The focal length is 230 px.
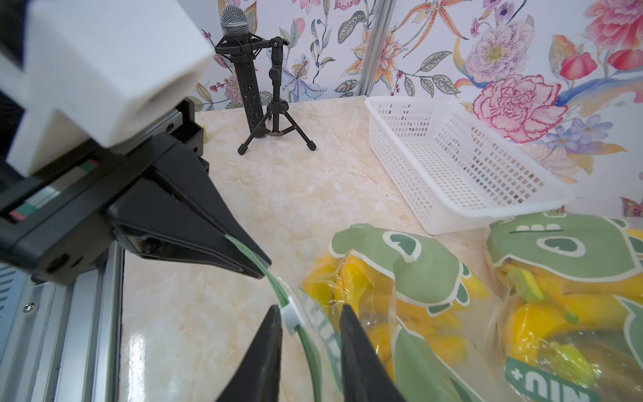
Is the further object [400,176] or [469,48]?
[469,48]

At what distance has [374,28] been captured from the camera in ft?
2.334

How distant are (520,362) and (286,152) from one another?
477 millimetres

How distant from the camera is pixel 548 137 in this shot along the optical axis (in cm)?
44.8

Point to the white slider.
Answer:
(292,318)

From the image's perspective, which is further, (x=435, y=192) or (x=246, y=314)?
(x=435, y=192)

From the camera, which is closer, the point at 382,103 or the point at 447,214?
the point at 447,214

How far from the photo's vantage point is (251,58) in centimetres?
45.1

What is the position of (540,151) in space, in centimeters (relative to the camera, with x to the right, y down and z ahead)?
(47.0, -7.9, 46.5)

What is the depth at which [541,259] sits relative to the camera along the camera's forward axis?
28.9 centimetres

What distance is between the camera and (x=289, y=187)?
1.481 ft

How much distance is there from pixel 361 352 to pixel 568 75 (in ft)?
2.001

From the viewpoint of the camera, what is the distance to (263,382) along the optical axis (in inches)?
2.47

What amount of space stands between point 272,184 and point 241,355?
0.271 m

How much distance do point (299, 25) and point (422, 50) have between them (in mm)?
349

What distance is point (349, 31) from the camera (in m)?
0.683

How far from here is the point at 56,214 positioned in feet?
0.278

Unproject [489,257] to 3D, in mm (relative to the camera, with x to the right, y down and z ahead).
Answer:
(280, 98, 359)
